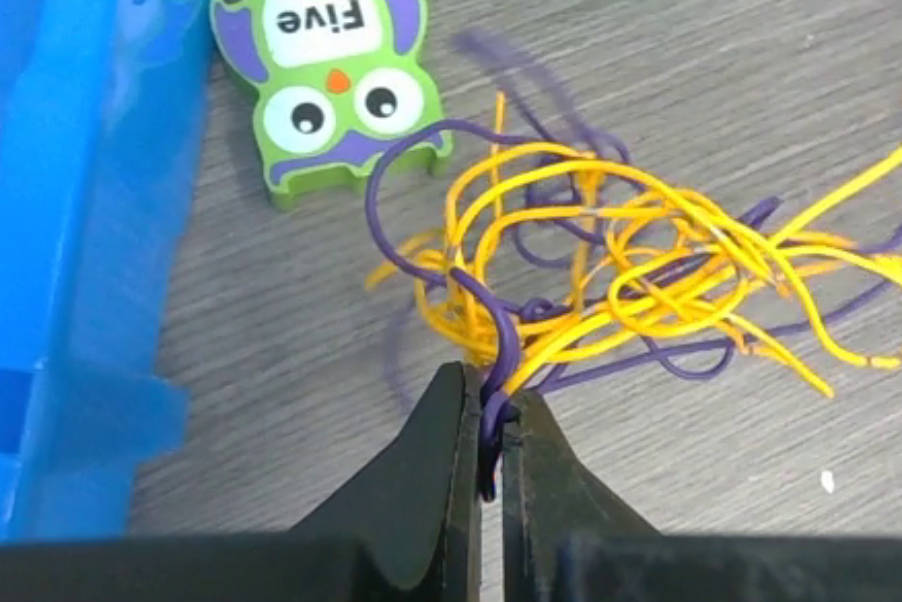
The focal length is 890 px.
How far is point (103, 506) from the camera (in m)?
0.184
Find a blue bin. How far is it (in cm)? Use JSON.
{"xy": [83, 217], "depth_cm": 12.5}
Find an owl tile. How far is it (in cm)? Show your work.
Pixel: (322, 60)
Edge pixels: (238, 76), (427, 18)
Size in pixels = √((427 − 238)² + (76 − 18)²) = 198 px
True size ≈ 5.0 cm
Depth = focal length × true size / size in pixels = 890 × 5.0 / 198 = 22.5 cm
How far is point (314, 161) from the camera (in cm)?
22.2
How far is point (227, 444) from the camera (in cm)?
22.7
